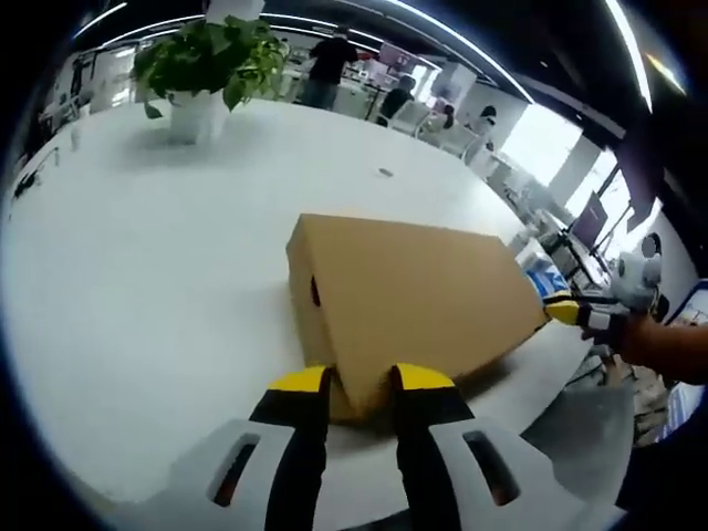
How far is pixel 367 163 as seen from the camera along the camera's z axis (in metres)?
0.561

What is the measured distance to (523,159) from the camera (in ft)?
12.389

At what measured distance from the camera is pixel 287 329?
0.210m

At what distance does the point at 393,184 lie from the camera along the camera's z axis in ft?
1.720

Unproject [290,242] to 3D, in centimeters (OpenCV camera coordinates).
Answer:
(-6.0, -1.7, 18.7)

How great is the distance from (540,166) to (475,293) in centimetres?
530.3

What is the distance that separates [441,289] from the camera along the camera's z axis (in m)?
0.172

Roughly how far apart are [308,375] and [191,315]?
0.158 meters

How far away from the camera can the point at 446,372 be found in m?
0.128

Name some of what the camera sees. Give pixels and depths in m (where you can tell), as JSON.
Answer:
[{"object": "potted plant", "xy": [205, 66]}, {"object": "white table", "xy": [144, 277]}, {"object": "closed brown cardboard shoe box", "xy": [409, 299], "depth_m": 0.154}]

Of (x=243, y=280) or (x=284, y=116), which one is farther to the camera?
(x=284, y=116)

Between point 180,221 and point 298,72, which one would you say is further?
point 298,72

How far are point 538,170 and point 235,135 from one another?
526.7 cm

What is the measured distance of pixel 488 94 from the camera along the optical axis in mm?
4319

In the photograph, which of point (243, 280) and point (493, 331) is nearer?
point (493, 331)

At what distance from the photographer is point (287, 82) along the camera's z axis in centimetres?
238.4

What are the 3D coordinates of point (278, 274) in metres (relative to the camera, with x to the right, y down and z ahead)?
(-0.094, 0.013, 0.248)

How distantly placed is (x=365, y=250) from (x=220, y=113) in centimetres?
50.7
